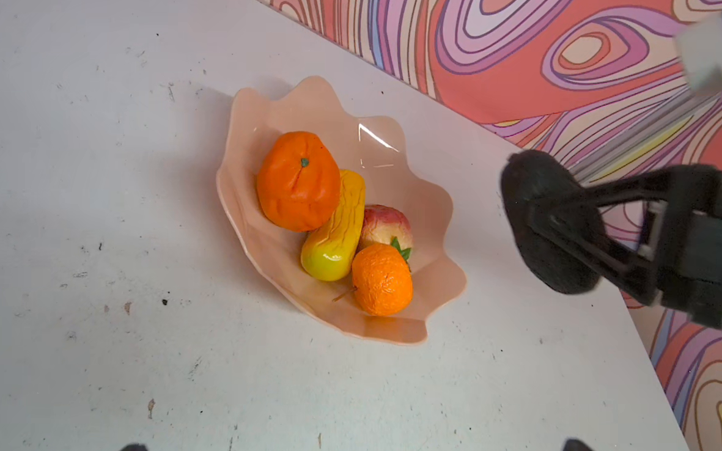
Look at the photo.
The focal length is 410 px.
Find the depth of the spot at pixel [166, 307]. Round it. 29 cm
Please report the distance between the lens and the spot at pixel [460, 316]. Round it. 47 cm
What's the distance to the spot at pixel [583, 325] from the camera position? Round it. 63 cm
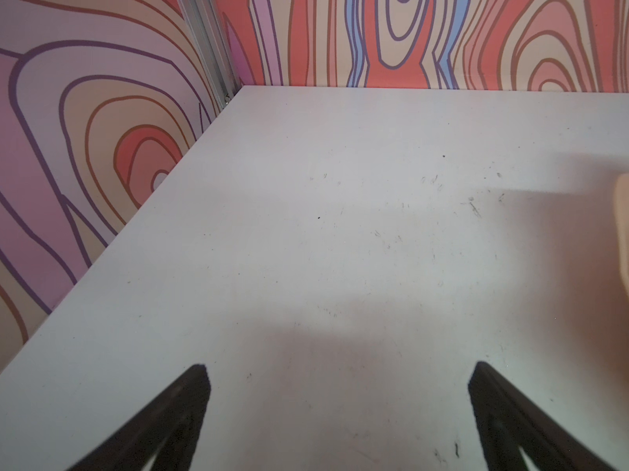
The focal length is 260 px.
Find the depth of the spot at pixel [451, 242]. Round it. 20 cm
Please report the distance between the lens and the spot at pixel [521, 329]. Round it. 15 cm
What's the distance to the spot at pixel [289, 98] from the camera position? Round it. 38 cm
